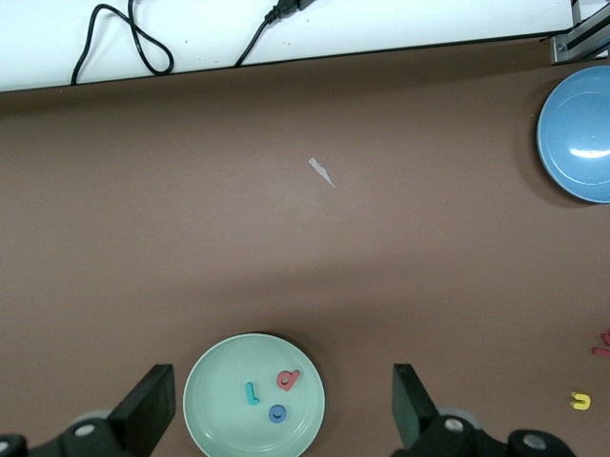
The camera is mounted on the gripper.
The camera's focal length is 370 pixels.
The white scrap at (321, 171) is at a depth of 0.542 m.
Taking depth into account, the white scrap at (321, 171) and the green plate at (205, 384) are 0.349 m apart.
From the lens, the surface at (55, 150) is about 0.530 m away.
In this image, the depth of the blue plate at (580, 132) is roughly 0.551 m.
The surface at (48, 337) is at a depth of 0.530 m.
